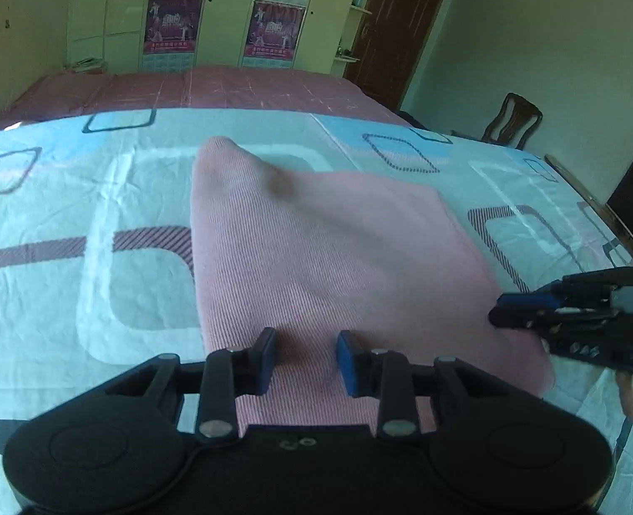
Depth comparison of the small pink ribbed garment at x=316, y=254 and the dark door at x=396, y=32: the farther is the dark door.
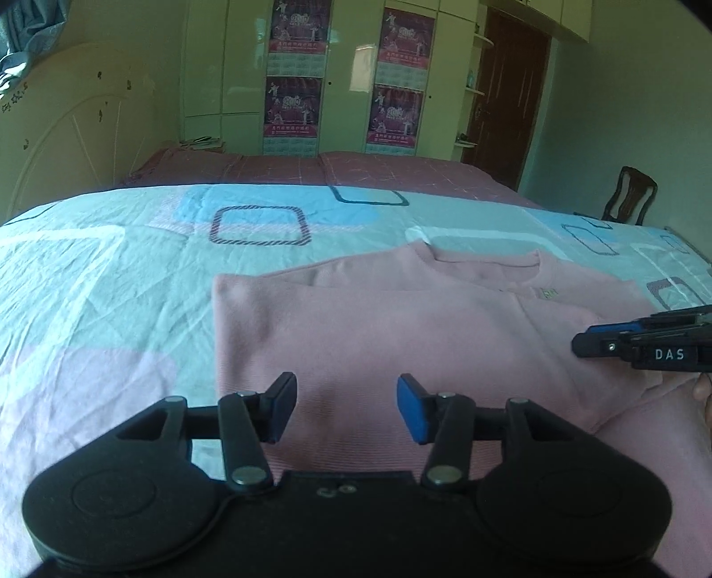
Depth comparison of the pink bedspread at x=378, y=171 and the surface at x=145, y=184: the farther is the pink bedspread at x=378, y=171.
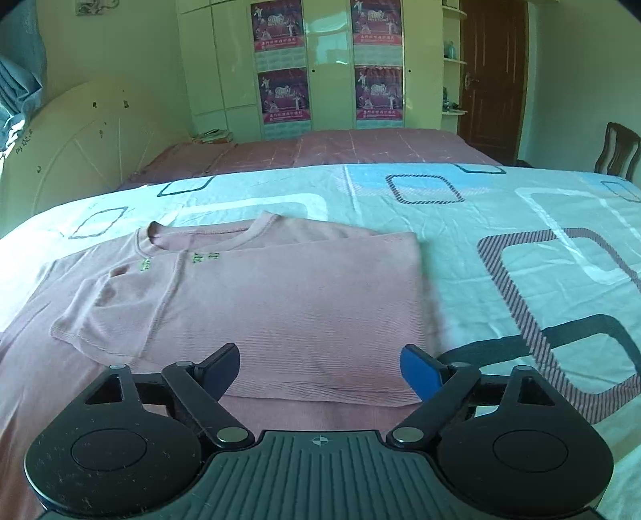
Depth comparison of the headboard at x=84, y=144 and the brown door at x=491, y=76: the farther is the brown door.
